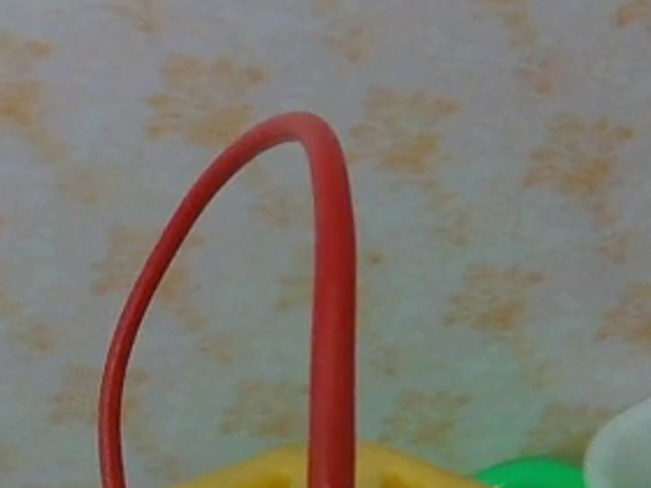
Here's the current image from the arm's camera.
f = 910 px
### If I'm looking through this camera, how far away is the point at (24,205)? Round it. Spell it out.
forty-three centimetres

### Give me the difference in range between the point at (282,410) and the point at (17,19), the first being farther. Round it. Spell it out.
sixteen centimetres

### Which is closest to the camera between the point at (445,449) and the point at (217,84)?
the point at (217,84)

